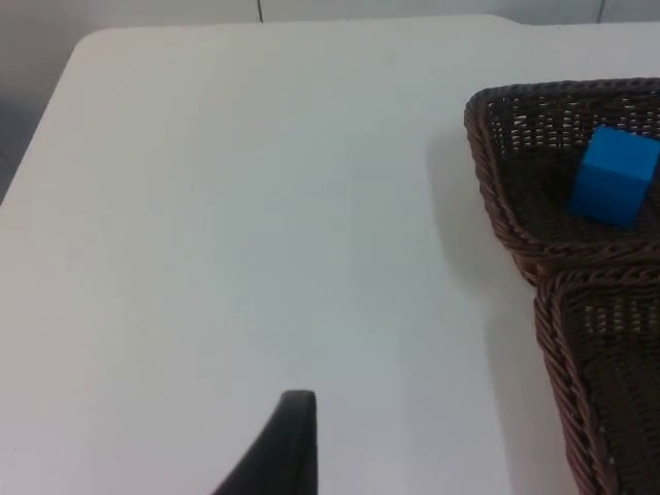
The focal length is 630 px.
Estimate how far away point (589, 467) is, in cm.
33.4
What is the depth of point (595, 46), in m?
0.689
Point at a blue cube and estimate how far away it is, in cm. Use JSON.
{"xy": [616, 176], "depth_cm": 46.5}
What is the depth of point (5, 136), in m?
0.867
